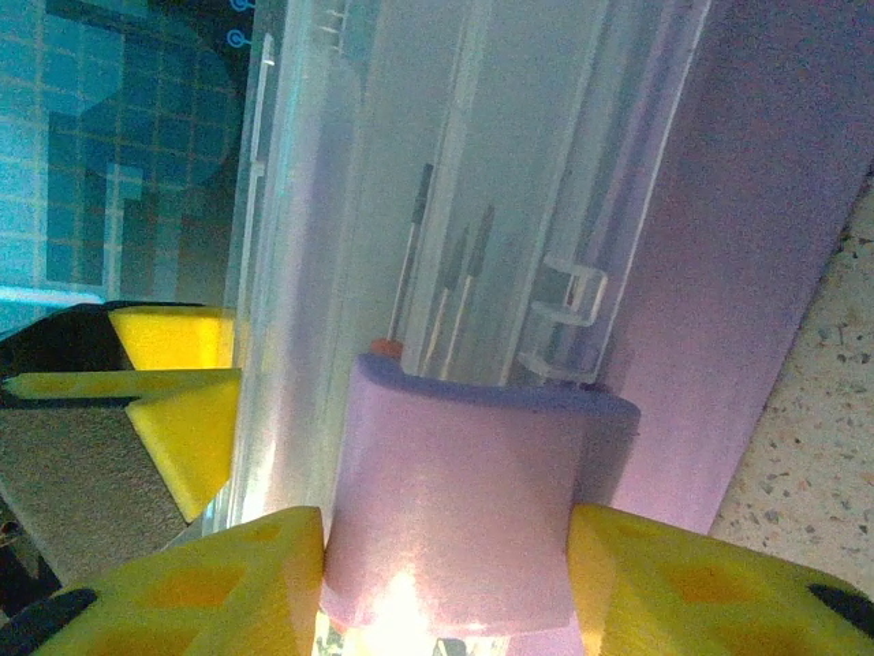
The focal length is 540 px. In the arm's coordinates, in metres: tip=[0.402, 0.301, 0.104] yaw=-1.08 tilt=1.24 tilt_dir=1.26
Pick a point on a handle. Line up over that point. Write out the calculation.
Handle: pixel (458, 466)
Where the gripper would land: (446, 532)
Error right in the image ≈ 0.013 m
Error up in the image ≈ 0.011 m
Image right, in the arm's axes = (cos(yaw), sin(yaw)) = (cos(-1.08), sin(-1.08)) = (0.471, -0.882)
Image up, in the arm's axes = (-sin(yaw), cos(yaw)) = (0.882, 0.471)
Move = error right · image right + error up · image up = 0.013 · (0.471, -0.882) + 0.011 · (0.882, 0.471) = (0.016, -0.006) m
Goal = tip + move = (0.402, 0.301) + (0.016, -0.006) = (0.418, 0.295) m
Length of the move = √(0.016² + (-0.006)²) = 0.017 m
Lined up before moving (within 0.02 m)? 0.017 < 0.02, so yes
